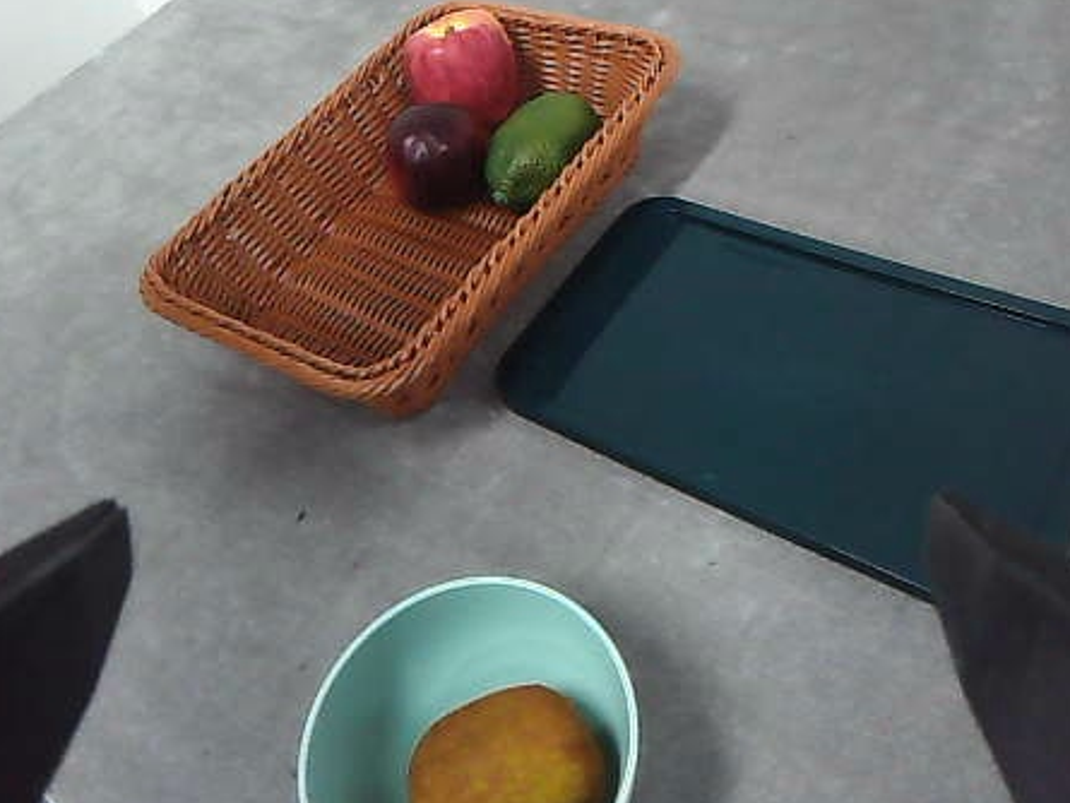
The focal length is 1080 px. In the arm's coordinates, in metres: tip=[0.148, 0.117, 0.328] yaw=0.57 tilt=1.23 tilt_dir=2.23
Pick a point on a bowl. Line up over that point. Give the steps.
Bowl: pixel (369, 708)
Going straight down, the gripper lands: below the image
Error right in the image ≈ -0.134 m
Error up in the image ≈ 0.131 m
Image right, in the arm's axes = (cos(yaw), sin(yaw)) = (cos(0.57), sin(0.57)) = (0.842, 0.540)
Image up, in the arm's axes = (-sin(yaw), cos(yaw)) = (-0.540, 0.842)
Move = error right · image right + error up · image up = -0.134 · (0.842, 0.540) + 0.131 · (-0.540, 0.842) = (-0.184, 0.038) m
Target = tip + move = (0.148, 0.117) + (-0.184, 0.038) = (-0.036, 0.155) m
Length of the move = √((-0.184)² + 0.038²) = 0.188 m
Lined up before the move (within 0.02 m)? 0.188 ≥ 0.02, so no
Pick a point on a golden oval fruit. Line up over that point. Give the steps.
Golden oval fruit: pixel (508, 770)
Going straight down, the gripper lands: below the image
Error right in the image ≈ -0.075 m
Error up in the image ≈ 0.096 m
Image right, in the arm's axes = (cos(yaw), sin(yaw)) = (cos(0.57), sin(0.57)) = (0.842, 0.540)
Image up, in the arm's axes = (-sin(yaw), cos(yaw)) = (-0.540, 0.842)
Move = error right · image right + error up · image up = -0.075 · (0.842, 0.540) + 0.096 · (-0.540, 0.842) = (-0.115, 0.040) m
Target = tip + move = (0.148, 0.117) + (-0.115, 0.040) = (0.033, 0.157) m
Length of the move = √((-0.115)² + 0.040²) = 0.122 m
Lined up before the move (within 0.02 m)? 0.122 ≥ 0.02, so no
